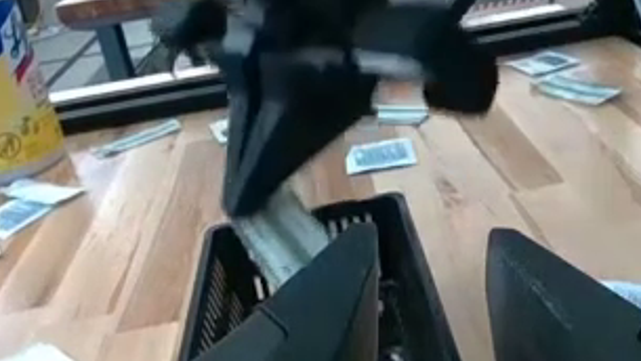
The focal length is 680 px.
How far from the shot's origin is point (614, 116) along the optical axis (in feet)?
1.808

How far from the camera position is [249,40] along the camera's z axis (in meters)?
0.301

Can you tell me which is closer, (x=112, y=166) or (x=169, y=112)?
(x=112, y=166)

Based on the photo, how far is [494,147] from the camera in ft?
1.775

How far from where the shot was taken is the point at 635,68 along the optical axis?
0.639 m

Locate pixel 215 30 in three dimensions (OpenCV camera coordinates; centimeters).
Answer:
(-5.1, -7.4, 33.8)

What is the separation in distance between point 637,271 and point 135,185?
41.8 centimetres

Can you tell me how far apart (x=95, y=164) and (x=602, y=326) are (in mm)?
648

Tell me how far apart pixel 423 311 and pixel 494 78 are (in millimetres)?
111

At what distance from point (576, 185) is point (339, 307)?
426 mm

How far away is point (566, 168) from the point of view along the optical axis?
1.595 feet

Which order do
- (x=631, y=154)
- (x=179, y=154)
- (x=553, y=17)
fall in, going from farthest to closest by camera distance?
(x=553, y=17)
(x=179, y=154)
(x=631, y=154)

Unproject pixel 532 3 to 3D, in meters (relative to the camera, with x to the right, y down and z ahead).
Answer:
(0.256, -0.214, 0.791)

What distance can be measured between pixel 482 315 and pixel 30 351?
0.260 meters

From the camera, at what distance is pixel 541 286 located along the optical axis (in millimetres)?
80

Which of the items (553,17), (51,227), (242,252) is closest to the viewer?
(242,252)

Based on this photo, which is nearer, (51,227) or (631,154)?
(631,154)

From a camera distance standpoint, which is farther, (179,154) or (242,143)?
(179,154)

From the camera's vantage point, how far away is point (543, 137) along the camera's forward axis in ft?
1.770

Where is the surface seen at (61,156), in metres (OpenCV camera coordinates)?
(-0.254, -0.025, 0.700)

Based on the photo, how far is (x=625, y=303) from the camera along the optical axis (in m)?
0.075

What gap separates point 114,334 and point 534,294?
1.224 feet

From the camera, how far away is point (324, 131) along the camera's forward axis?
0.309 metres
